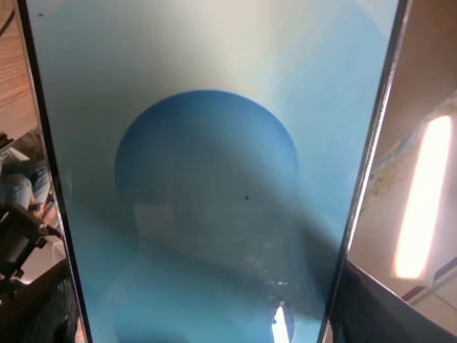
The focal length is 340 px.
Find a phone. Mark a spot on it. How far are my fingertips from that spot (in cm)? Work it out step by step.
Where the fingertips would meet: at (203, 275), depth ≈ 9.5 cm
Phone: at (211, 67), depth ≈ 6.8 cm
Forward = object depth − fingertip depth = 6.8 − 9.5 = -2.7 cm
Right of the fingertips ≈ 0.2 cm
Down from the fingertips ≈ -5.1 cm
Straight-line distance = √(forward² + right² + down²) = √((-2.7)² + 0.2² + (-5.1)²) = 5.8 cm
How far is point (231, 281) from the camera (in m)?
0.090
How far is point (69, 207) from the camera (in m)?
0.082
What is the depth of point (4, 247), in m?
0.453
